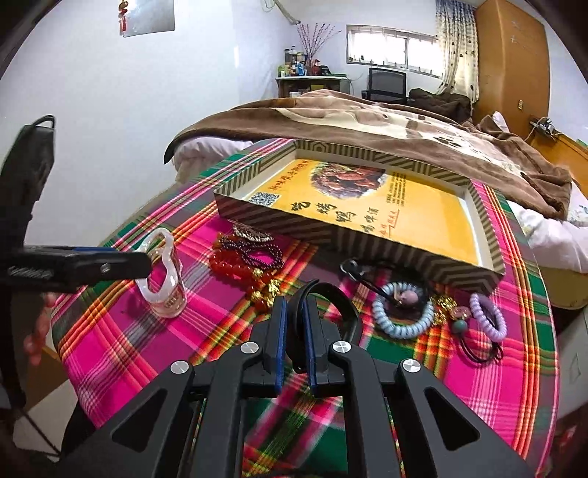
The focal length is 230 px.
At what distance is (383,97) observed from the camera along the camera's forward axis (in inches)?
77.03

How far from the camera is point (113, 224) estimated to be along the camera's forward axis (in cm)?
107.5

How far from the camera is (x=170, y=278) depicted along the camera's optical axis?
0.16 meters

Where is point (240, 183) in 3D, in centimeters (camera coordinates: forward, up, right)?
(29.5, 8.7, -7.0)

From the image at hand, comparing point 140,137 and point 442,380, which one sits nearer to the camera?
point 442,380

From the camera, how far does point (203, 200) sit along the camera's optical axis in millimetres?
313

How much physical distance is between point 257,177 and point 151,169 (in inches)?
51.90

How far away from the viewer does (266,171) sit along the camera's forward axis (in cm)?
34.1

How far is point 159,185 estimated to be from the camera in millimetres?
1325

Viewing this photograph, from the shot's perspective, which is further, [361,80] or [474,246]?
[361,80]

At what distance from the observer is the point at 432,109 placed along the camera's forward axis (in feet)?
5.11

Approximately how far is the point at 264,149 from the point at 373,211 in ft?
1.03

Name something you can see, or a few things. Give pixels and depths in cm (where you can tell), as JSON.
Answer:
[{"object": "brown blanket", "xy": [367, 121], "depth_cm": 82.4}, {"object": "black hair clip", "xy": [352, 268], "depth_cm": 19.2}, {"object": "pale blue coil hair tie", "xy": [402, 313]}, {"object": "black headband", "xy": [330, 298], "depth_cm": 15.5}, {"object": "wooden wardrobe", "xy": [511, 55]}]

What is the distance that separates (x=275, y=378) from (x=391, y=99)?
2.73 m

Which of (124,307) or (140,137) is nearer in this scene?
(124,307)

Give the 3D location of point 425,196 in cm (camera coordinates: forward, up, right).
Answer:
(29.5, 7.7, 20.1)

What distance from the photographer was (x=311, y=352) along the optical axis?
0.07 m

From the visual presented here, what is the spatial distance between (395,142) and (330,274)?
640 millimetres
